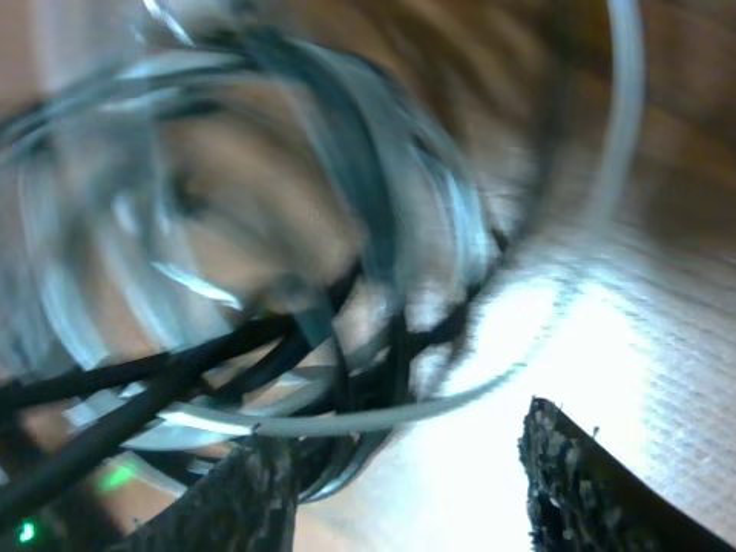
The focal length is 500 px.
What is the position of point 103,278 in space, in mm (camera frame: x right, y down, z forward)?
(-138, 1, 268)

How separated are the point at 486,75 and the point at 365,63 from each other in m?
0.038

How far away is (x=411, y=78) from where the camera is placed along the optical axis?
13.5 cm

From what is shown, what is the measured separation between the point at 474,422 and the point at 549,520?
0.075 meters

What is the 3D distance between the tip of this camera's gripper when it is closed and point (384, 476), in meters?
0.103

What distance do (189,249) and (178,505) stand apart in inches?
6.47

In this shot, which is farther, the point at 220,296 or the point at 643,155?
the point at 220,296

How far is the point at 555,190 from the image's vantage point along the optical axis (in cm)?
12.1

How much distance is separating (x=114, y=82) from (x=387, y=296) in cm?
15.3

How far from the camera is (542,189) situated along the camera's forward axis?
12.3 cm

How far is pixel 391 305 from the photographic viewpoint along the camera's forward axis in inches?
6.32

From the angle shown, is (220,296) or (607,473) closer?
(607,473)

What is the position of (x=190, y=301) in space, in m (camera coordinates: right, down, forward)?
(-0.075, 0.011, 0.218)

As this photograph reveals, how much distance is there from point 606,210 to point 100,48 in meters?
0.211

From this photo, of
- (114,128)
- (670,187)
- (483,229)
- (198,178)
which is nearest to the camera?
(670,187)

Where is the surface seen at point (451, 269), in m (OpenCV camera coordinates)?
(0.025, -0.002, 0.145)

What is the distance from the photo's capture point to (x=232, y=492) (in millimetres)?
65

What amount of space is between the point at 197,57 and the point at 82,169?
109 millimetres

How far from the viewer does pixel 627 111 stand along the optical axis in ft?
0.348

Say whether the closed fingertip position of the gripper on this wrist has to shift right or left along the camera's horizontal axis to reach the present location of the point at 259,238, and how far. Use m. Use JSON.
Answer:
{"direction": "left", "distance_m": 0.046}

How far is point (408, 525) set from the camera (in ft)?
0.621

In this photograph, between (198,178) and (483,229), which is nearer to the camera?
(483,229)

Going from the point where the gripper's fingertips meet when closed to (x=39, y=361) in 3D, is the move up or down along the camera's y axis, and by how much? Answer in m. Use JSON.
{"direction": "down", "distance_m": 0.026}

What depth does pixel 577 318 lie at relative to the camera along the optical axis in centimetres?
12.7

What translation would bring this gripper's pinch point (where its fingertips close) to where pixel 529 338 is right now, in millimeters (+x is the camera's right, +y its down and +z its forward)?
(39, -17, 42)

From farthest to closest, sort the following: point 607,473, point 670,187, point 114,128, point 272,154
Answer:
point 114,128 > point 272,154 > point 670,187 > point 607,473

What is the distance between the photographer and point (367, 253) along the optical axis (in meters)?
0.160
